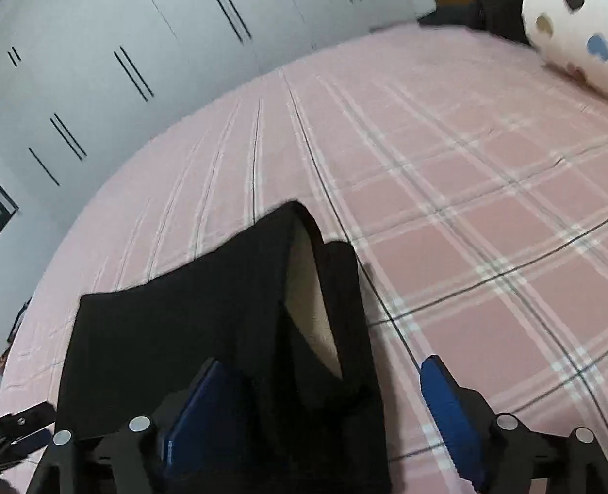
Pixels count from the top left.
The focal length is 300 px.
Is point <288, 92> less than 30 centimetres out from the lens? no
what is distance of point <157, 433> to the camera 6.9 centimetres
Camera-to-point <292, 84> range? 68.6 centimetres
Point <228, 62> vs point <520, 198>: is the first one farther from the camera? yes
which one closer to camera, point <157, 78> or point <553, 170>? point <553, 170>
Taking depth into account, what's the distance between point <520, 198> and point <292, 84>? 65.1 centimetres
